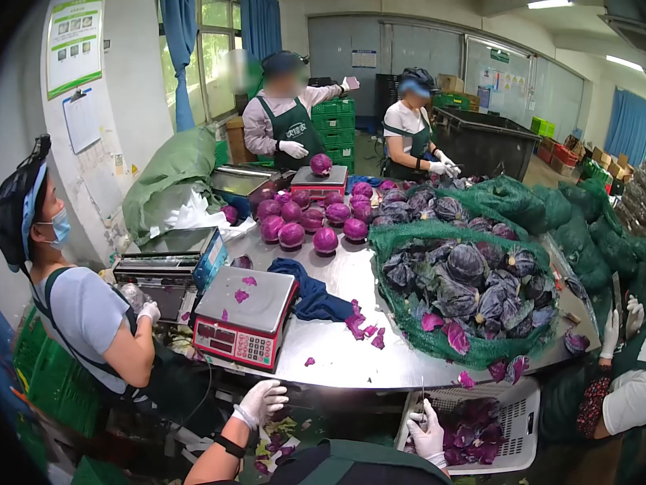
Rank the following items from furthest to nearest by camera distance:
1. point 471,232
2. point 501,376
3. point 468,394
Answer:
point 468,394, point 471,232, point 501,376

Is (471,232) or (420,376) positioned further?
(471,232)

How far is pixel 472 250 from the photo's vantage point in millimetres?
682

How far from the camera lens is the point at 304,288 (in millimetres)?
856

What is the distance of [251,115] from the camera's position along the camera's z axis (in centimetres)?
127.5

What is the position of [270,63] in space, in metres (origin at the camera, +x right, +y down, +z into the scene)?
(-0.327, -1.037, 1.151)

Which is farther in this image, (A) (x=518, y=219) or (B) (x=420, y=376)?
(A) (x=518, y=219)

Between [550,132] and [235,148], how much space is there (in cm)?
635.0

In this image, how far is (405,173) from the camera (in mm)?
1424

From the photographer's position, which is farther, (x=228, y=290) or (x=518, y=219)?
(x=518, y=219)

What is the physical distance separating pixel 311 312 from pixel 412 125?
3.965ft

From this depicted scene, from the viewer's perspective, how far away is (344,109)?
2.836 meters

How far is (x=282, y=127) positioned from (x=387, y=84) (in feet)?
14.398

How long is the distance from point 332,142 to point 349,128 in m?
0.298

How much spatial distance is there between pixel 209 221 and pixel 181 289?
0.370 meters

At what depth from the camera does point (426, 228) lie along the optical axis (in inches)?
31.46

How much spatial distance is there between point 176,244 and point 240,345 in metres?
0.628

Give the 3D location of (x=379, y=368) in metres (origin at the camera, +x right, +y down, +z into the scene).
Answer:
(0.157, 0.365, 0.640)

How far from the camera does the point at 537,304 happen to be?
25.61 inches

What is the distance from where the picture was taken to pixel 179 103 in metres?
1.863

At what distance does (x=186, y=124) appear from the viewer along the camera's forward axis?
2.004 meters

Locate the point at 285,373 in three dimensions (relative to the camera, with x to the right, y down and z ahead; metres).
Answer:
(-0.114, 0.379, 0.647)

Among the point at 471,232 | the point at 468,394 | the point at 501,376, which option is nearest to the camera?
the point at 501,376
